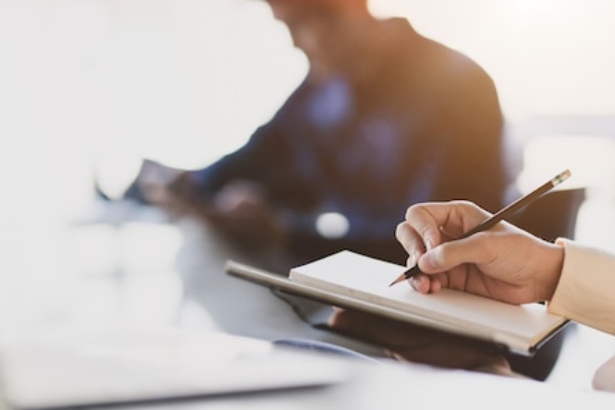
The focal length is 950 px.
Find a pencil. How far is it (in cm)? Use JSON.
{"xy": [499, 217], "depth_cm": 74.1}
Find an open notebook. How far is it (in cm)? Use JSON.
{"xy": [409, 303], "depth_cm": 70.1}
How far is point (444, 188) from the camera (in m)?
0.811
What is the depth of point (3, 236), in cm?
87.7
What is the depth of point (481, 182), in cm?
79.2
